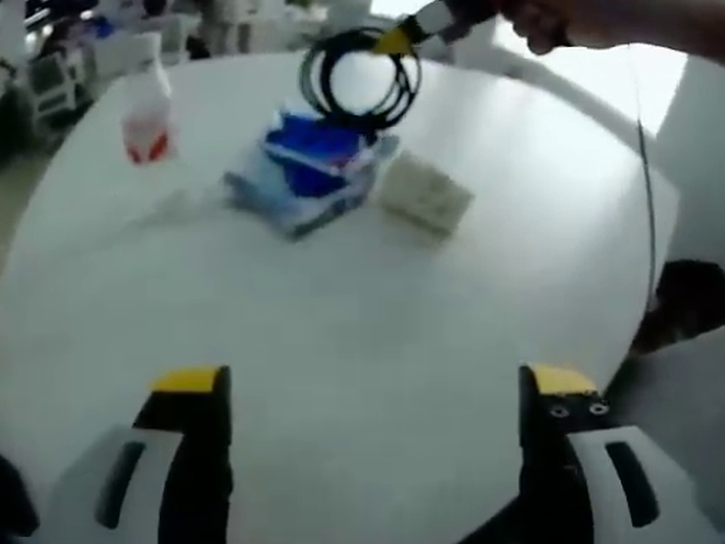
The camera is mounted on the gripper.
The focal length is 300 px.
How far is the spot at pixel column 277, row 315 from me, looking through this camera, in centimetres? 21.3 centimetres
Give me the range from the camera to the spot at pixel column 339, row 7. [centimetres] 193.6 centimetres
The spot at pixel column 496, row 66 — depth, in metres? 2.078 metres
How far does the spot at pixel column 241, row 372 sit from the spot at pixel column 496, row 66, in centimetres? 299.0 centimetres
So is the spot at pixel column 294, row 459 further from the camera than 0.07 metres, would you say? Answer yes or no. yes
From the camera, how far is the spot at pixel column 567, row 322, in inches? 9.8 inches
